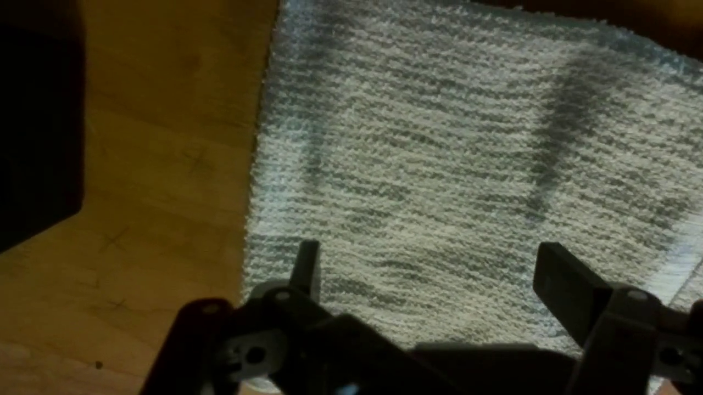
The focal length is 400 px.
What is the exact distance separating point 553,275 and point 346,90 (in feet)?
0.349

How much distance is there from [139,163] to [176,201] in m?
0.024

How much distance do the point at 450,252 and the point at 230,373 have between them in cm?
11.3

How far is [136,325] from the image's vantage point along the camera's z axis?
0.224 metres

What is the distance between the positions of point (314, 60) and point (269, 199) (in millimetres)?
65

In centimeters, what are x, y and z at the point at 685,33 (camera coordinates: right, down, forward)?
(12.3, -6.2, 15.0)

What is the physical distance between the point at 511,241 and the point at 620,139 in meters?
0.059

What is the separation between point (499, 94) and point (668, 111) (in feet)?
0.203

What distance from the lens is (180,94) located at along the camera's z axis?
17.5cm

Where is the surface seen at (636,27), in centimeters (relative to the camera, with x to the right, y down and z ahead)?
(10.6, -6.4, 15.0)

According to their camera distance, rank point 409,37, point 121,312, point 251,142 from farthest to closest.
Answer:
point 121,312 → point 251,142 → point 409,37

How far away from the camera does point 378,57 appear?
0.530 ft

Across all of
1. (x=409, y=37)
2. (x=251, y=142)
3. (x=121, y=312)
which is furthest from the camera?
(x=121, y=312)

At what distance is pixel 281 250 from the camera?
0.639 ft

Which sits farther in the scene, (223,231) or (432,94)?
(223,231)

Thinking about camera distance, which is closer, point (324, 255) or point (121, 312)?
point (324, 255)

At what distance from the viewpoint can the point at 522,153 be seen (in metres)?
0.170

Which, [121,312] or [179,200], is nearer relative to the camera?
[179,200]

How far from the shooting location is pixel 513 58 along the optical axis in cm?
15.7

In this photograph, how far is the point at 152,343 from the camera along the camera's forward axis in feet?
0.747

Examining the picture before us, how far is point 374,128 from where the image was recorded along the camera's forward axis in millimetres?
171

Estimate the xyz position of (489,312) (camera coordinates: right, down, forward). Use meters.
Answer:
(0.065, 0.054, 0.192)

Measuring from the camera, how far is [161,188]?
0.192 metres
